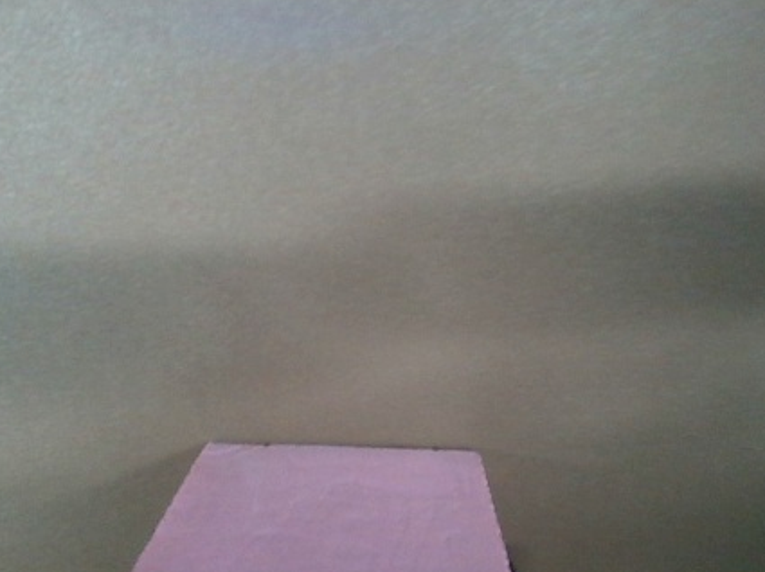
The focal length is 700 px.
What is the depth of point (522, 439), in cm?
15.8
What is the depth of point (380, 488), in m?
0.140
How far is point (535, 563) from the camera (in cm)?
16.6
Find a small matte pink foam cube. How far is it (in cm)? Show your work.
Location: (296, 556)
Opposite edges: (138, 562), (507, 555)
Span in pixels = sqrt((507 - 138)**2 + (562 - 555)**2) = 369 px
True span ~ 6.2 cm
Depth = focal length * true span / span in pixels = 700 * 6.2 / 369 = 11.8 cm
